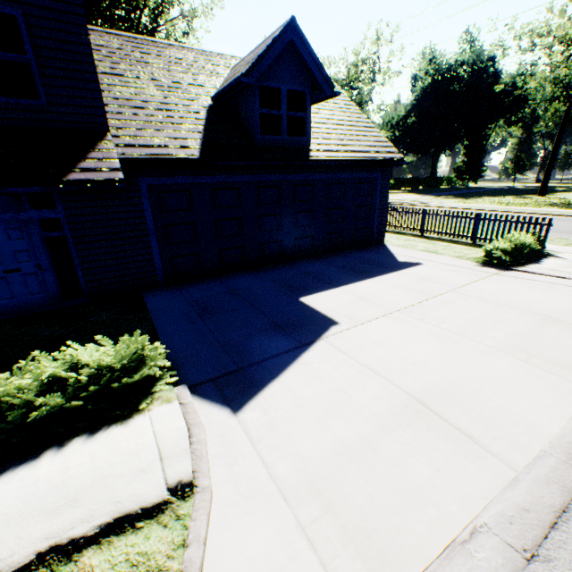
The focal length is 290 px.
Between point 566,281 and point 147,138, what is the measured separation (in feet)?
38.6

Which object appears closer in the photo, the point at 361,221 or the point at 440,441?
the point at 440,441

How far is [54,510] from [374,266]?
910 cm

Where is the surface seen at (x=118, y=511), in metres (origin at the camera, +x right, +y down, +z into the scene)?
(-1.52, 2.04, 2.59)

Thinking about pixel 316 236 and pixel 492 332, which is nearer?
pixel 492 332

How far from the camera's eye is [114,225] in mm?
7371

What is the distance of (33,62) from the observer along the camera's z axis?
5793mm

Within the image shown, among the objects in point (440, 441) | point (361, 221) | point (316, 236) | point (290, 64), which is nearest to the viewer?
point (440, 441)

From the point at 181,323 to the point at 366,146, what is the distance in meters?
9.87

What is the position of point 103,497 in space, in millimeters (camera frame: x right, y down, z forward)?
(-1734, 2005, 2713)

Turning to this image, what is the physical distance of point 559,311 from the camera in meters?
6.09

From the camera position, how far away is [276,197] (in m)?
9.59

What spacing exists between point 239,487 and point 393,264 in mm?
8553

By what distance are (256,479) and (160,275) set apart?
677cm

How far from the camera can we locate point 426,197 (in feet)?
121

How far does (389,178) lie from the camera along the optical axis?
39.4 ft

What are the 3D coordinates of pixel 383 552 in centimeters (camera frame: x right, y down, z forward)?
(79, 216, 231)

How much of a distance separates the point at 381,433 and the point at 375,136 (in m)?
12.3

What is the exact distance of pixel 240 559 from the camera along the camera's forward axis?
2.29 metres

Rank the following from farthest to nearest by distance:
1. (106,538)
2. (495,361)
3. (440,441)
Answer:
(495,361), (440,441), (106,538)

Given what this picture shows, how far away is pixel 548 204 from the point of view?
85.6ft

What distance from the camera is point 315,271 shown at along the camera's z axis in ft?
30.8

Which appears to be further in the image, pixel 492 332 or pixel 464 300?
pixel 464 300
